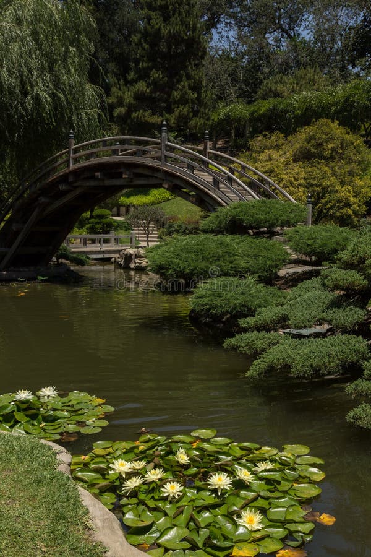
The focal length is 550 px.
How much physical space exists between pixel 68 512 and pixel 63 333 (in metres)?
6.34

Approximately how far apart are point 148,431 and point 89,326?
5.12 metres

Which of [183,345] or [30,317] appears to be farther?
[30,317]

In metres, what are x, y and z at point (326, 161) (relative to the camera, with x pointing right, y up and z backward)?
(4.76, 3.96, -18.66)

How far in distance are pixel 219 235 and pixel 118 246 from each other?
16016 millimetres

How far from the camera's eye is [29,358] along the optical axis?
7.57m

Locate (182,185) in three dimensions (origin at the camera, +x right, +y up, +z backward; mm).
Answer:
(-85, 2297, -13711)

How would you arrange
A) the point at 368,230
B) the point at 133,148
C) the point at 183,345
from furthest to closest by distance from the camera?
1. the point at 133,148
2. the point at 183,345
3. the point at 368,230

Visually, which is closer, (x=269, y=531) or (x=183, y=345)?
(x=269, y=531)

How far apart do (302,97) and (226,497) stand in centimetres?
2750

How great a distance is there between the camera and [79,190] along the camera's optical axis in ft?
51.5

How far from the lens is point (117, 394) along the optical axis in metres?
6.04

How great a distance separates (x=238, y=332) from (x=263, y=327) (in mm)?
964

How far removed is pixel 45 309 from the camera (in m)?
11.7

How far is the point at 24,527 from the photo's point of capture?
287 centimetres

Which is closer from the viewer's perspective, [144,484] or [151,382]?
[144,484]

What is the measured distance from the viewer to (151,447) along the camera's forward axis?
4.28 metres

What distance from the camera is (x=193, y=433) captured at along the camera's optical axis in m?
4.73

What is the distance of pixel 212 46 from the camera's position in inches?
1667

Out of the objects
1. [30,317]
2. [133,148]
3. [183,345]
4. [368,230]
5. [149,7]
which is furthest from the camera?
[149,7]

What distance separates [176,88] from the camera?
107ft

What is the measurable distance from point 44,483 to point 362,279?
14.1 ft

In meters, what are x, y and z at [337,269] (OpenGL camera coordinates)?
(1.86, 0.11, -6.78)
